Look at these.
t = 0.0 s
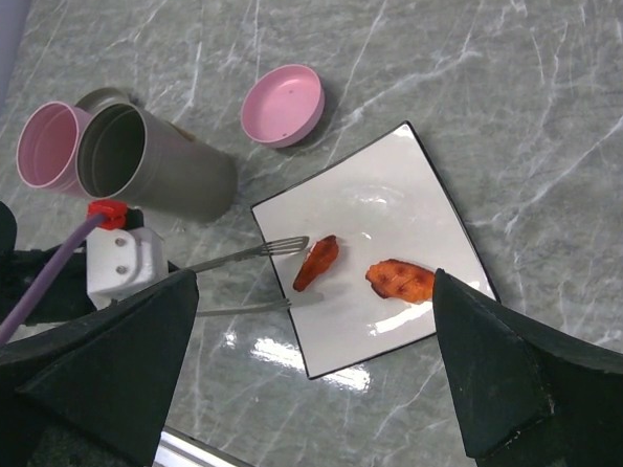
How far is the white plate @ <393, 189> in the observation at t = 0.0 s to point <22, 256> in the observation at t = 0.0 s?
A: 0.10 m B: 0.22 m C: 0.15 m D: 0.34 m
D: 0.34 m
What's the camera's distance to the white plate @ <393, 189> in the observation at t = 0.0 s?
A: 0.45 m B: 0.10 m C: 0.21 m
A: 0.45 m
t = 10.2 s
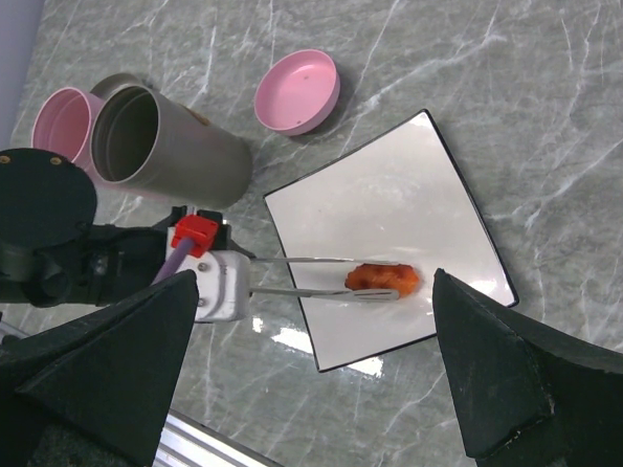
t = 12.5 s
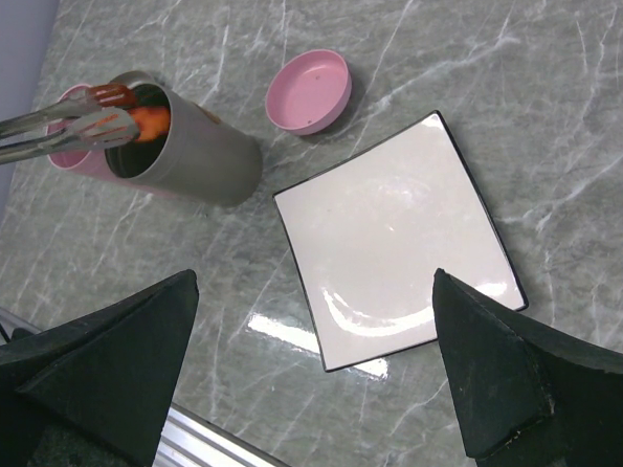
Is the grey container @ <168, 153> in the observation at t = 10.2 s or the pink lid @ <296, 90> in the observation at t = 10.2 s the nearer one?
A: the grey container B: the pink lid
A: the grey container
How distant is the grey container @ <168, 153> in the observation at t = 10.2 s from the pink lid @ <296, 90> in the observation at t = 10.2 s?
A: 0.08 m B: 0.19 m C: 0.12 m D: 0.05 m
B: 0.19 m
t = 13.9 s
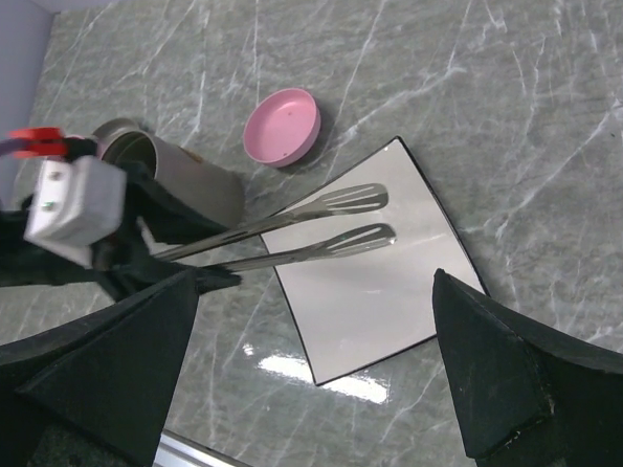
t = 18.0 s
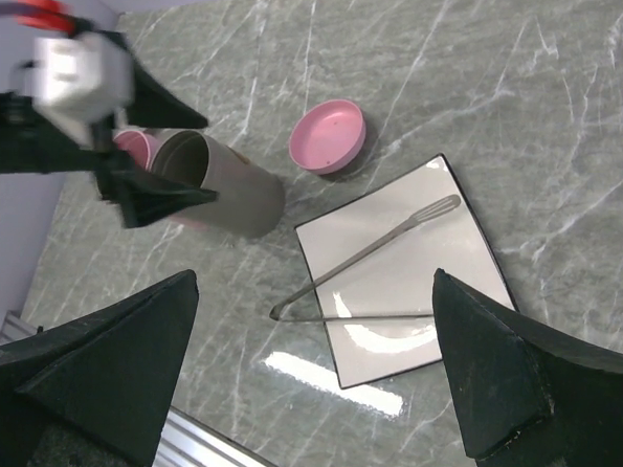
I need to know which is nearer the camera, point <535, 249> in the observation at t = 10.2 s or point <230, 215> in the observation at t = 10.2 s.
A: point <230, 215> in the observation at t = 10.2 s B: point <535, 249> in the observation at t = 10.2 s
B: point <535, 249> in the observation at t = 10.2 s
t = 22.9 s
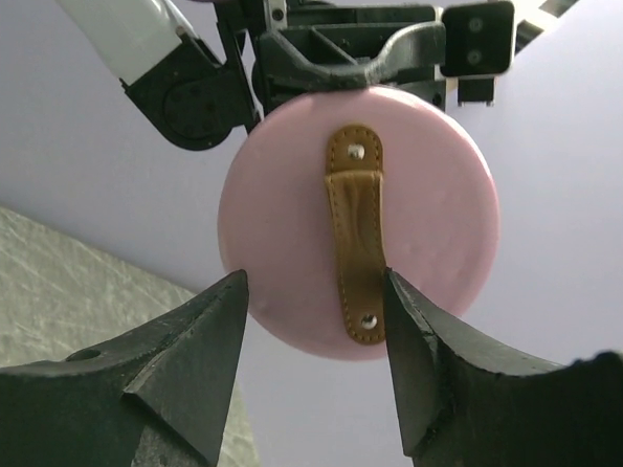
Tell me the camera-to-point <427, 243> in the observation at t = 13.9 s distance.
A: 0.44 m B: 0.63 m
A: 0.44 m
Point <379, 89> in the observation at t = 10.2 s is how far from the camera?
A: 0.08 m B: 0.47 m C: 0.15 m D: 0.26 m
B: 0.47 m
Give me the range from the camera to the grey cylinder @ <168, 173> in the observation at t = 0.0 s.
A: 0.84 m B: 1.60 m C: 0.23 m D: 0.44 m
D: 0.44 m
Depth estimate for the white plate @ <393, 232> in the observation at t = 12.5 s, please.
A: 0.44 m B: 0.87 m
A: 0.44 m
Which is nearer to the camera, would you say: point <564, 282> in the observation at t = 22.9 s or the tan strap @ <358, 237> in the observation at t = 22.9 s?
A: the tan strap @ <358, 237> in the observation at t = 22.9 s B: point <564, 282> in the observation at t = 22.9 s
A: the tan strap @ <358, 237> in the observation at t = 22.9 s
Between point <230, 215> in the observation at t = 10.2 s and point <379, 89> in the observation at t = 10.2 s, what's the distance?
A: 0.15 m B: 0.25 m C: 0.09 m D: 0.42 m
B: 0.25 m
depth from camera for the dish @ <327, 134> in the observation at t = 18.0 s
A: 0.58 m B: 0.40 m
A: 0.58 m
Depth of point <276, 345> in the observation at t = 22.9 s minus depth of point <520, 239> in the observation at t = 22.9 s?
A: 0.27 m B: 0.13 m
B: 0.13 m
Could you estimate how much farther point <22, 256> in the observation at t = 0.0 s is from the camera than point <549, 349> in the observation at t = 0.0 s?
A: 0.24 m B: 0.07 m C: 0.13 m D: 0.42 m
A: 0.24 m
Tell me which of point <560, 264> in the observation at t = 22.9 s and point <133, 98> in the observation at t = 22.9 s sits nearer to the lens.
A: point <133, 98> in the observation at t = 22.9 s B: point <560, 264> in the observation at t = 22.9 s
A: point <133, 98> in the observation at t = 22.9 s
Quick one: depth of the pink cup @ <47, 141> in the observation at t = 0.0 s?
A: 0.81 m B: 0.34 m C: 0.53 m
C: 0.53 m
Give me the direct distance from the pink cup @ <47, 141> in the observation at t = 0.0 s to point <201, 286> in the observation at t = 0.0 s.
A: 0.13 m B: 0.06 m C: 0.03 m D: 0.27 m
D: 0.27 m
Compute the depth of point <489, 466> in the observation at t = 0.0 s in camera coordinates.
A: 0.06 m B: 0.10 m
B: 0.10 m
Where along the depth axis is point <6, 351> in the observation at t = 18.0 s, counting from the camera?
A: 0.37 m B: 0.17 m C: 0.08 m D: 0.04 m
C: 0.08 m
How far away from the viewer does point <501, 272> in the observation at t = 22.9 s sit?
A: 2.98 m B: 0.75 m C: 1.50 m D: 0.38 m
B: 0.75 m
